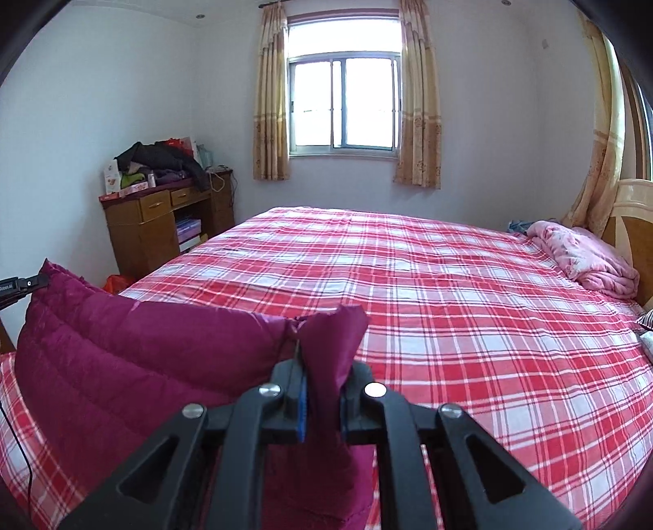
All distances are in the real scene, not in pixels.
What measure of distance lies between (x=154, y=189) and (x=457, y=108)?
2.29 metres

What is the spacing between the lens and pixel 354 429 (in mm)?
65

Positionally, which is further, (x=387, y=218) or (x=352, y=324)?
(x=387, y=218)

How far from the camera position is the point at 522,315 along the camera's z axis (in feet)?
1.46

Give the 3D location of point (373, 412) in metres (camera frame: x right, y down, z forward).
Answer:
(0.017, 0.043, 0.071)

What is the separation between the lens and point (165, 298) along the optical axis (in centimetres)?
51.0

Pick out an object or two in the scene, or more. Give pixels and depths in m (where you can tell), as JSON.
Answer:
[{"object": "bed", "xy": [449, 294], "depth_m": 0.544}, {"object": "pink blanket", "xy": [588, 261]}]

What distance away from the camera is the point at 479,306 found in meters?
0.49

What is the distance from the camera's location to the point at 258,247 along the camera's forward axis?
2.645 ft

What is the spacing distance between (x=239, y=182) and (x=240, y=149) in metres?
0.32

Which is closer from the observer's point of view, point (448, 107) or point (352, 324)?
point (352, 324)

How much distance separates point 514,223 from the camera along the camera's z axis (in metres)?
1.35

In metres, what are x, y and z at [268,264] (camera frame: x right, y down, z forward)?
(-0.143, -0.039, 0.687)

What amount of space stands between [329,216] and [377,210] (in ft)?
3.09

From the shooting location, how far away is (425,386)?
1.023ft

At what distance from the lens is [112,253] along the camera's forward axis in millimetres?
1480

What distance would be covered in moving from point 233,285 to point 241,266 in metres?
0.11

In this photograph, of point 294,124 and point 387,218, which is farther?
point 294,124
